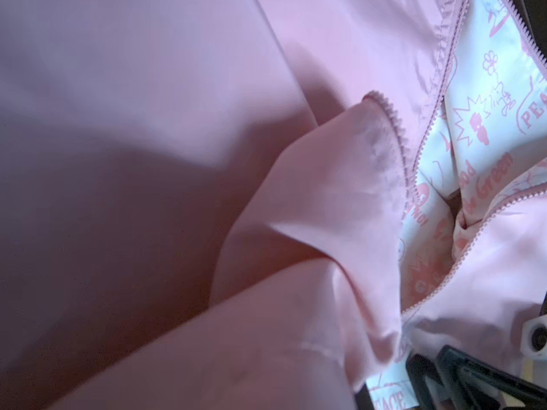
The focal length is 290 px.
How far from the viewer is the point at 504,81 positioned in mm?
166

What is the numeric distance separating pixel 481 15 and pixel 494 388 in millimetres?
223

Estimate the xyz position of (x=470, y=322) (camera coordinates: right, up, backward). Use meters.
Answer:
(0.151, -0.085, -0.192)

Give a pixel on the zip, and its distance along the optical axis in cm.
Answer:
(442,77), 15.4 cm

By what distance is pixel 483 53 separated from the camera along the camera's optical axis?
0.534ft

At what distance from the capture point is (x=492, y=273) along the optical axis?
0.186 m

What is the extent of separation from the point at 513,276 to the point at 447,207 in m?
0.073

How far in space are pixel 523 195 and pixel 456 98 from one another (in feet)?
0.250

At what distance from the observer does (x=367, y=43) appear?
0.414 ft

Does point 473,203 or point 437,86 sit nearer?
point 437,86

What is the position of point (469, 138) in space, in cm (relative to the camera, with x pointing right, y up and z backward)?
(14.4, 4.6, -19.0)

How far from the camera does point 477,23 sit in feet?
0.509

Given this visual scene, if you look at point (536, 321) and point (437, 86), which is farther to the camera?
point (536, 321)

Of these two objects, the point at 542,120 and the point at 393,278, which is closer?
the point at 393,278

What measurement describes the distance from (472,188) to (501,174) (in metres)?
0.021

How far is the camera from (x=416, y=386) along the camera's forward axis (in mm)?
182

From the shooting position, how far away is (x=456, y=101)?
184 mm

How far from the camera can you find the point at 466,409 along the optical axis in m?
0.153
